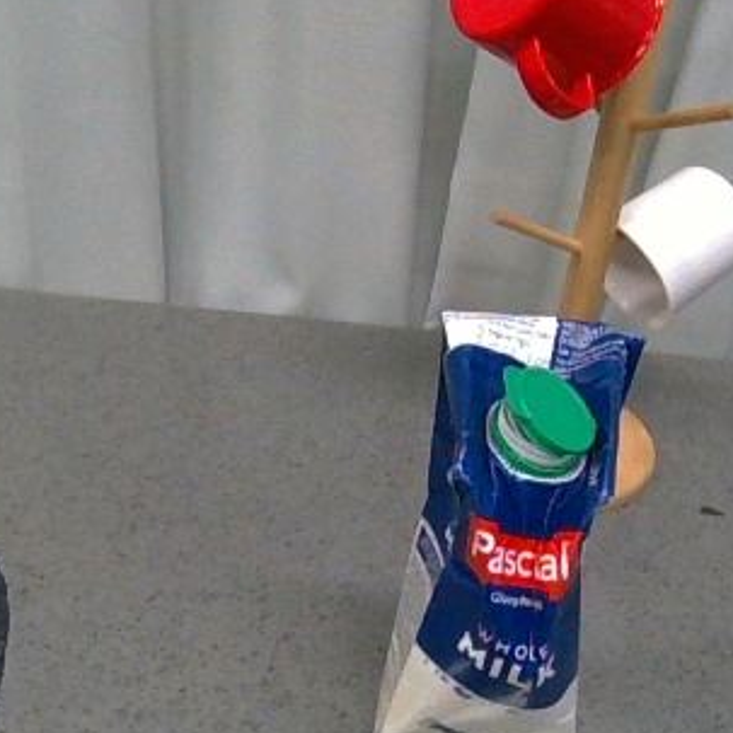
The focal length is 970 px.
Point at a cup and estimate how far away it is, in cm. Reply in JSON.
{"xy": [688, 228], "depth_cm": 51.6}
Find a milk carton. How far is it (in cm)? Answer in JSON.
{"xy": [477, 690], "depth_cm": 30.5}
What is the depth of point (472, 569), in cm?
29.1
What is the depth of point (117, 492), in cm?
54.8
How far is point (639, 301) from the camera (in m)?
0.56
